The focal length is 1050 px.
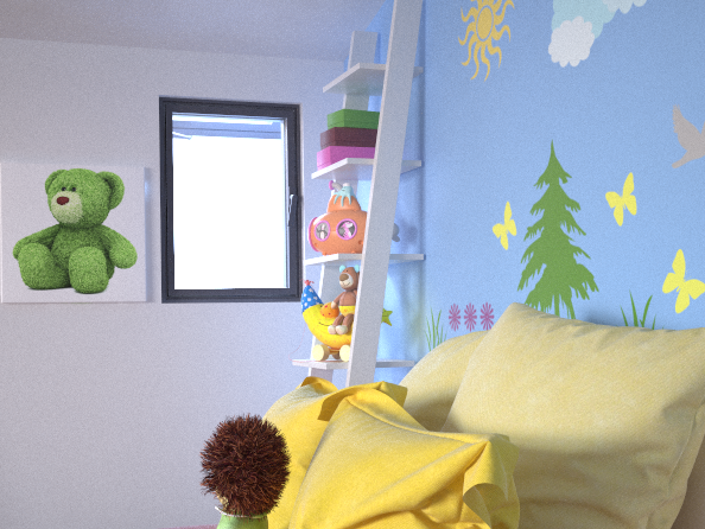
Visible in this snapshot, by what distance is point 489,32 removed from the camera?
265 centimetres

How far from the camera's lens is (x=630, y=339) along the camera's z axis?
5.57 feet

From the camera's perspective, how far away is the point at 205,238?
3583 millimetres

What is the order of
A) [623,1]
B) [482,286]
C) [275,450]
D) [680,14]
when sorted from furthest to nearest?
[482,286], [623,1], [680,14], [275,450]

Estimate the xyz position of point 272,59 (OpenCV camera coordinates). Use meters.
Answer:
(-0.27, -0.70, 3.63)

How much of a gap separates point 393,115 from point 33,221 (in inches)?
47.6

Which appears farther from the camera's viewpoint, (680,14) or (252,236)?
(252,236)

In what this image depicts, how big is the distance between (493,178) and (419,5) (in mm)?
675

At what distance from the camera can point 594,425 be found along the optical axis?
1.63 m

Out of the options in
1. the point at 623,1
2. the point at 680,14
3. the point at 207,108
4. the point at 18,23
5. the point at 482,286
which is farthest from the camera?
the point at 207,108

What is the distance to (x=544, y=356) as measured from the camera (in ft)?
5.86

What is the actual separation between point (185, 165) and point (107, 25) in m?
0.52

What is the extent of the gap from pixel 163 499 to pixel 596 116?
1.99 metres

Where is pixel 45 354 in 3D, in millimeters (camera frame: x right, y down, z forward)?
(-974, 285, 3331)

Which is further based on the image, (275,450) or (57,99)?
(57,99)

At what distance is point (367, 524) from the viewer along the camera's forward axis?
154 centimetres

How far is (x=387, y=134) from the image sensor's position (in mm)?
2972

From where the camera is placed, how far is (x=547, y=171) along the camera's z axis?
7.80ft

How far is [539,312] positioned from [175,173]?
188 centimetres

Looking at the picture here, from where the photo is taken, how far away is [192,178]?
3.58 metres

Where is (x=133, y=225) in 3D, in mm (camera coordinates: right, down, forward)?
(-712, -125, 3429)

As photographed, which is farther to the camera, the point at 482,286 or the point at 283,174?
the point at 283,174

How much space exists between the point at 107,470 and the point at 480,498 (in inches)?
85.8
